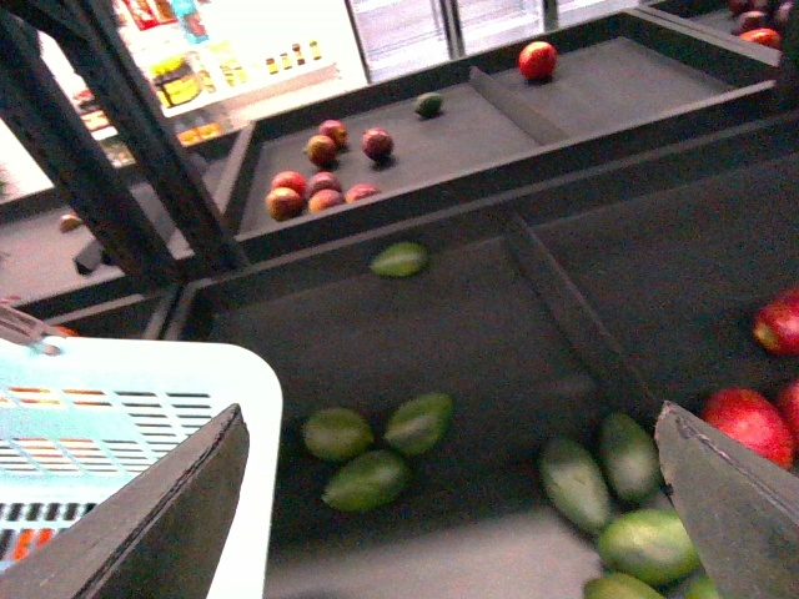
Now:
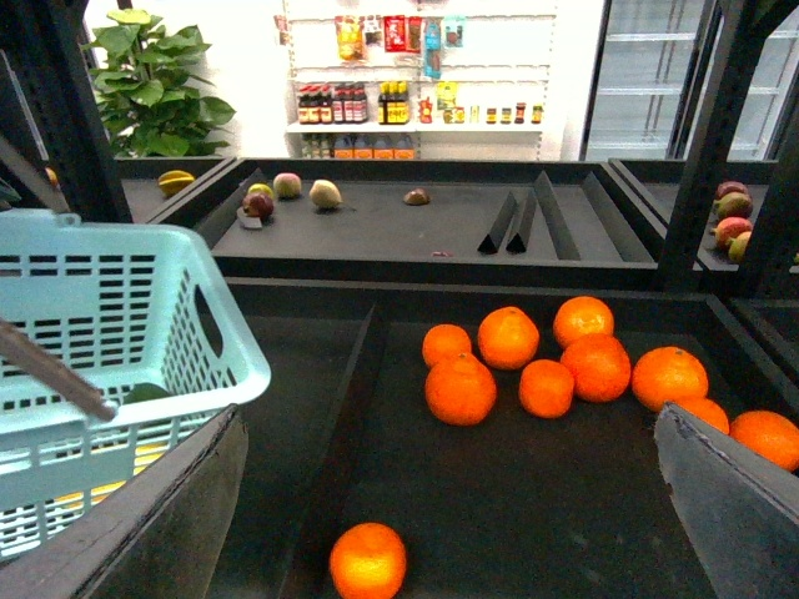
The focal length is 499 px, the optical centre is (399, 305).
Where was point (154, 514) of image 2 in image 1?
on the gripper
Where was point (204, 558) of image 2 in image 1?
on the gripper
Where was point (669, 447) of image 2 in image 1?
on the gripper
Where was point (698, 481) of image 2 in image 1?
on the gripper
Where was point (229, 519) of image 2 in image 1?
on the gripper
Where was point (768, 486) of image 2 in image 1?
on the gripper
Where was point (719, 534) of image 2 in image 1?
on the gripper
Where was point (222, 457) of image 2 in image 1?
on the gripper
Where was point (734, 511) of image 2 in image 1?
on the gripper
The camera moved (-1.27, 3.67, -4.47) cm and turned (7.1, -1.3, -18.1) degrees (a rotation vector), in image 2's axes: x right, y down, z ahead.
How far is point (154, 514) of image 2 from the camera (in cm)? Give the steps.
Match in image 1: it moves with the camera, so can't triangulate
Depth by eye ≈ 7.0 cm
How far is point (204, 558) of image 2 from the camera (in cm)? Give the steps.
Match in image 1: it moves with the camera, so can't triangulate
Depth by eye ≈ 8.3 cm
